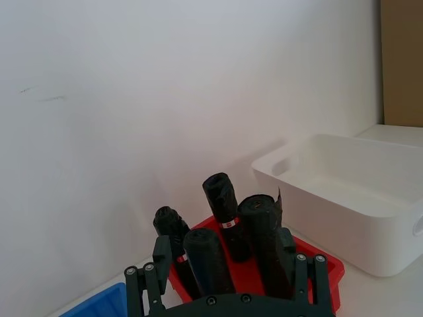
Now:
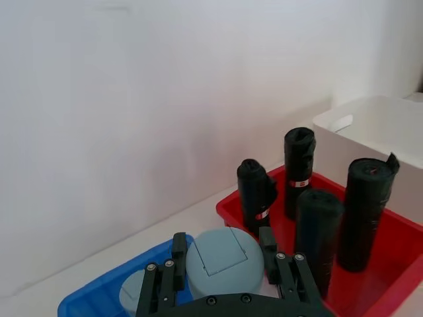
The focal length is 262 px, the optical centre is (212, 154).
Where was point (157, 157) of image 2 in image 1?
[106, 213]
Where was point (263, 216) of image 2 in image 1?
[184, 258]
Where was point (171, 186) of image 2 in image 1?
[124, 239]
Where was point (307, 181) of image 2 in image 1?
[232, 221]
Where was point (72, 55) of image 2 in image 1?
[18, 137]
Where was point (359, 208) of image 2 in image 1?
[254, 242]
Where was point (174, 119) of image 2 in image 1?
[117, 178]
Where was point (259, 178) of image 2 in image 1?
[170, 222]
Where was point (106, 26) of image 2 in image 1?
[45, 112]
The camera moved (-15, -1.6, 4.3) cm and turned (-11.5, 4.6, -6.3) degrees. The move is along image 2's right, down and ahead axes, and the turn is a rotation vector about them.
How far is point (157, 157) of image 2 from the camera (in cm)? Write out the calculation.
In image 1: (106, 213)
Lens distortion: small
Without the rotation = (106, 213) rotated by (11.5, -4.6, 6.3) degrees = (80, 147)
Parallax in x = 80 - 157 = -77 px
Pixels from centre = 80 - 212 = -132 px
Depth = (focal length · move right - pixels from centre · move ahead) / parallax = (262 · (-15) - (-132) · 4.3) / (-77) = (-3930 - (-567.6)) / (-77) = -3362.4 / (-77) = 43.7 cm
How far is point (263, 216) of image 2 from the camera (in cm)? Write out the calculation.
In image 1: (184, 258)
Lens distortion: small
Without the rotation = (184, 258) rotated by (11.5, -4.6, 6.3) degrees = (157, 197)
Parallax in x = 157 - 263 = -106 px
Pixels from centre = 157 - 212 = -55 px
Depth = (focal length · move right - pixels from centre · move ahead) / parallax = (262 · (-15) - (-55) · 4.3) / (-106) = (-3930 - (-236.5)) / (-106) = -3693.5 / (-106) = 34.8 cm
